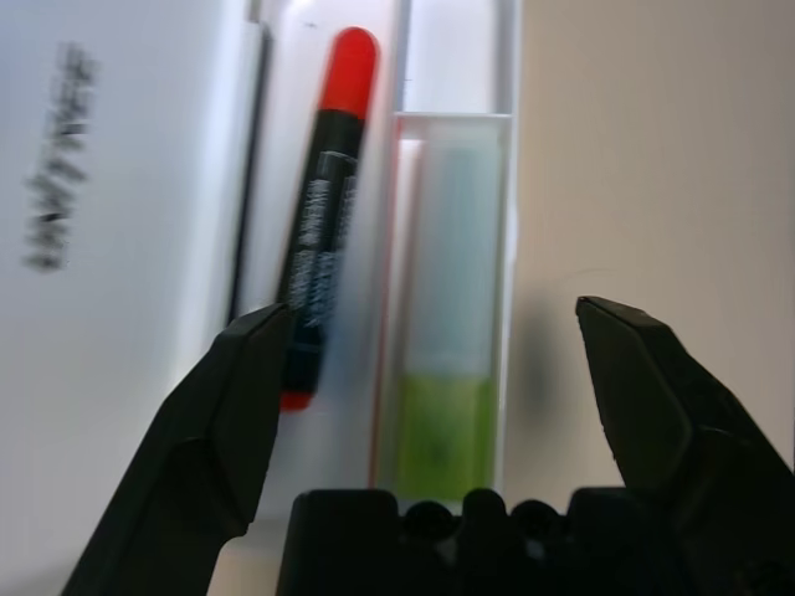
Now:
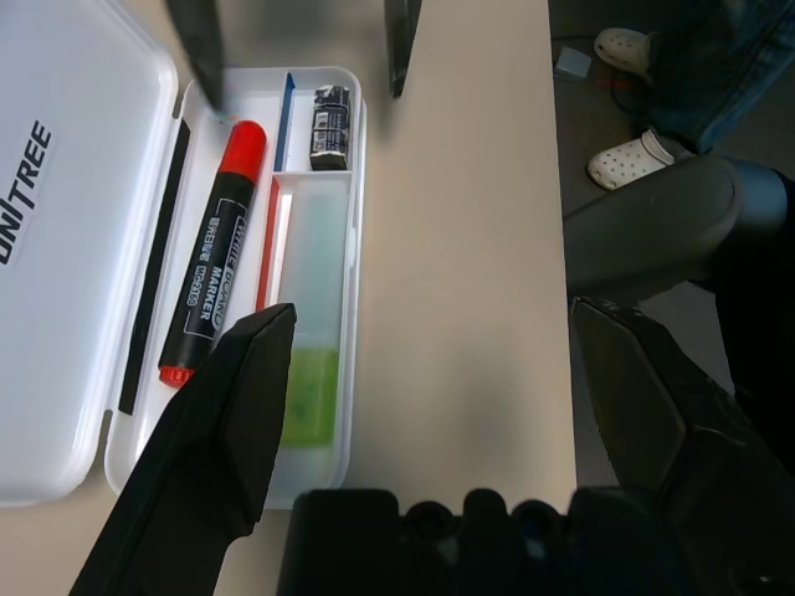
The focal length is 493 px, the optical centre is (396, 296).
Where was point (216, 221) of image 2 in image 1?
[323, 185]
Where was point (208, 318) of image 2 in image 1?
[318, 323]
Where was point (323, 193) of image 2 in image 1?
[466, 145]
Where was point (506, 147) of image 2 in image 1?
[724, 73]
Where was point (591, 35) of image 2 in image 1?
out of view
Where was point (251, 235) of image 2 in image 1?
[363, 201]
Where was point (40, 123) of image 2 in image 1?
[76, 46]
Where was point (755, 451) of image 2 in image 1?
on the gripper
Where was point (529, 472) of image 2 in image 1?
hidden
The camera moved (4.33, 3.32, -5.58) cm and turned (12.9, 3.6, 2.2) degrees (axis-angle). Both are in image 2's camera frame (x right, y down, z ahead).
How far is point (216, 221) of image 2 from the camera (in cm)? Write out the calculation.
Match in image 1: (323, 185)
Lens distortion: small
Without the rotation = (323, 185) rotated by (-12.9, -3.6, -2.2) degrees = (291, 301)
Parallax in y = 301 - 221 = 80 px
Pixels from centre = 301 - 296 = 5 px
Depth = (focal length * move down - pixels from centre * move ahead) / parallax = (493 * 3.32 - 5 * (-5.58)) / 80 = (1636.76 - (-27.9)) / 80 = 1664.66 / 80 = 20.8 cm
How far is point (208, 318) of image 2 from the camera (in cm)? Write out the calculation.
Match in image 1: (318, 323)
Lens distortion: small
Without the rotation = (318, 323) rotated by (-12.9, -3.6, -2.2) degrees = (285, 443)
Parallax in y = 443 - 318 = 125 px
Pixels from centre = 443 - 296 = 147 px
Depth = (focal length * move down - pixels from centre * move ahead) / parallax = (493 * 3.32 - 147 * (-5.58)) / 125 = (1636.76 - (-820.26)) / 125 = 2457.02 / 125 = 19.7 cm
